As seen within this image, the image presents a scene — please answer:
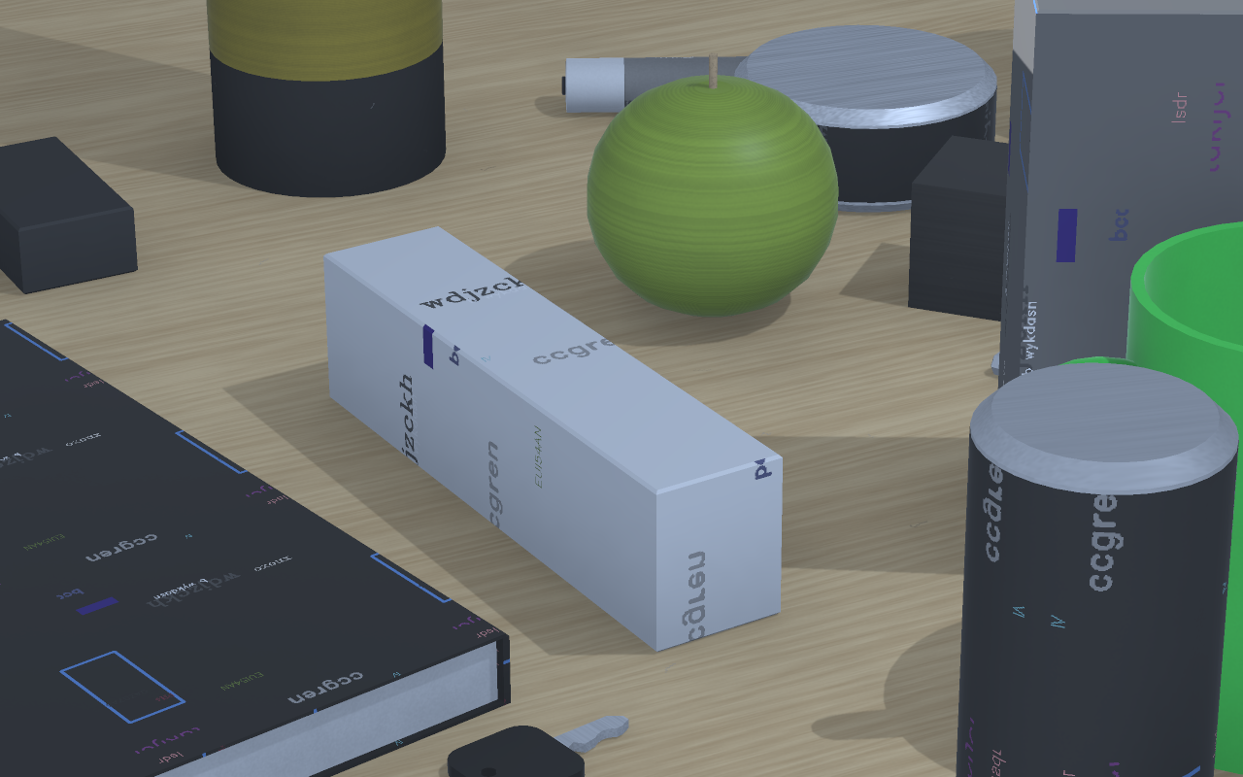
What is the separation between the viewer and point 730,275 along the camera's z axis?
3.453 feet

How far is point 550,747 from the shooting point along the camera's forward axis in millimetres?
858

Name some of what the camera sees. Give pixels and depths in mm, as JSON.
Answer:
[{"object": "can", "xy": [880, 101], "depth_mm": 1148}]

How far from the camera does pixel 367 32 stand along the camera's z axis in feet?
3.772

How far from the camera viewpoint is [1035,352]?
91.2 centimetres

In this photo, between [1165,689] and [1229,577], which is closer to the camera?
[1165,689]

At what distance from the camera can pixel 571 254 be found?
1.128 m

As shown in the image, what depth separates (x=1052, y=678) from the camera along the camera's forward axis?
0.721m

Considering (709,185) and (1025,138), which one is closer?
(1025,138)

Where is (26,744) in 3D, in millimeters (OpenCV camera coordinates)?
(-136, 81, 830)

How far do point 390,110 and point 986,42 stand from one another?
0.244 m

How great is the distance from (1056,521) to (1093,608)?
0.020 metres

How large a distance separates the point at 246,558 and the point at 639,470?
0.333 feet

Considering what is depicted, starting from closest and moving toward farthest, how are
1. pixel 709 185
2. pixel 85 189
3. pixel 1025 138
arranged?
pixel 1025 138 < pixel 709 185 < pixel 85 189

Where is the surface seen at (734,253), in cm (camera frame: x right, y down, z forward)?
(3.3, -3.9, 104.8)

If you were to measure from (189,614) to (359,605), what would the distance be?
41 millimetres

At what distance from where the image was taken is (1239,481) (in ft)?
2.695

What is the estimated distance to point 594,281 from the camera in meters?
1.110
